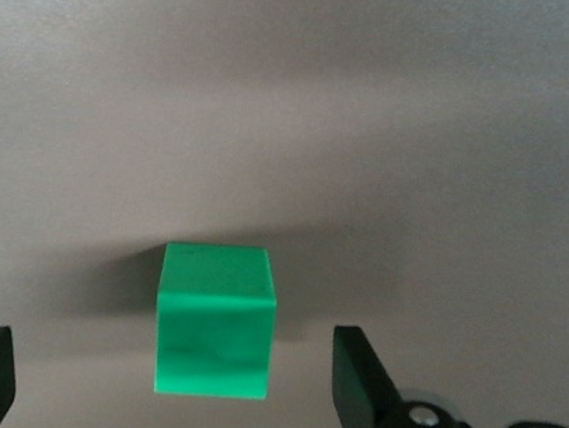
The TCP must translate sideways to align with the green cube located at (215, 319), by 1.2 centimetres right.
